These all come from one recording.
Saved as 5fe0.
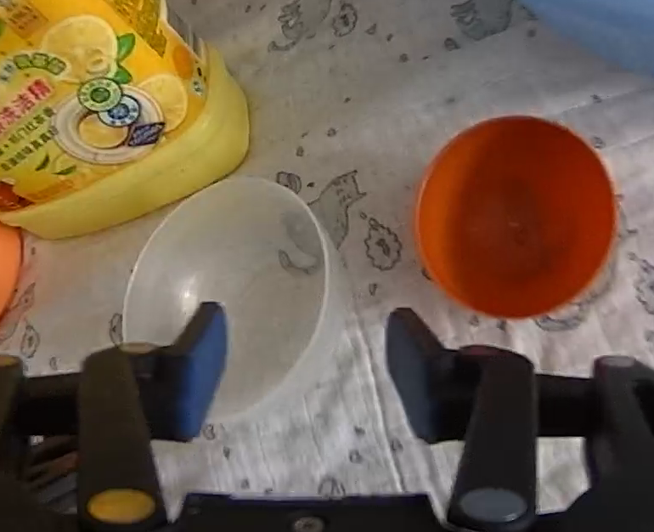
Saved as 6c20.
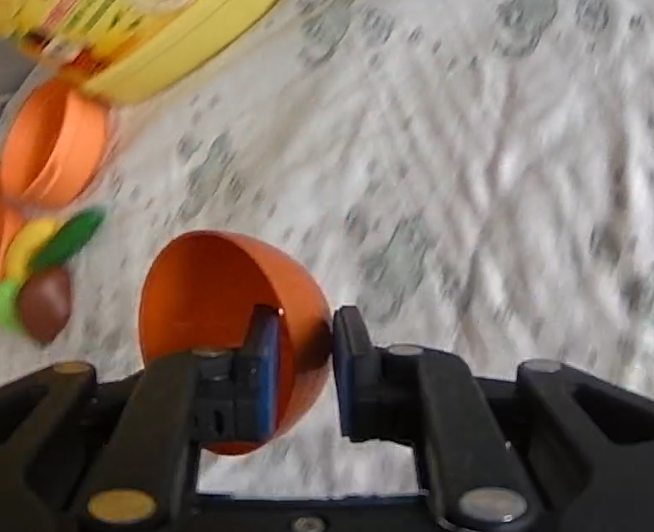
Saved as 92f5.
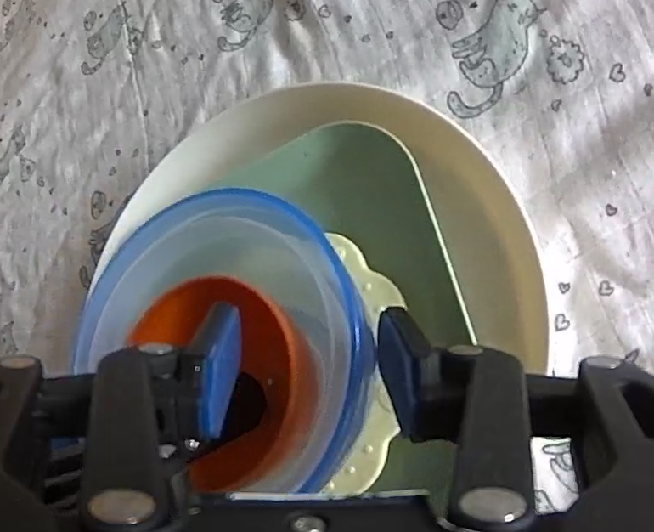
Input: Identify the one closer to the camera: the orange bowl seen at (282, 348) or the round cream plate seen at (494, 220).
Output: The orange bowl
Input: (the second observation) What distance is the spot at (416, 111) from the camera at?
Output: 264 millimeters
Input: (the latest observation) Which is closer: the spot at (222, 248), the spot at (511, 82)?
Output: The spot at (222, 248)
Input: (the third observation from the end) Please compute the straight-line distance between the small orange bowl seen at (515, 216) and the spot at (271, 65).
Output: 149 millimeters
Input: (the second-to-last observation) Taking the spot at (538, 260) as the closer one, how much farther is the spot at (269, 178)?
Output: 83 millimeters
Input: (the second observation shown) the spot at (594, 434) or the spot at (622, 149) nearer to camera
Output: The spot at (594, 434)
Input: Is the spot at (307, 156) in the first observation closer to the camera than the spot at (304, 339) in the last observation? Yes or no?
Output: No
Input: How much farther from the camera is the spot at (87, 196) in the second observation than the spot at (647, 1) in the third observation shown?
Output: 213 millimeters
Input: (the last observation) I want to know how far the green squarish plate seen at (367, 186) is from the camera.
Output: 207 millimeters
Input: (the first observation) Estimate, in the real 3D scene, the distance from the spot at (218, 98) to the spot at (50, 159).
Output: 79 millimeters
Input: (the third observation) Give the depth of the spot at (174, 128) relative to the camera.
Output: 284 millimeters
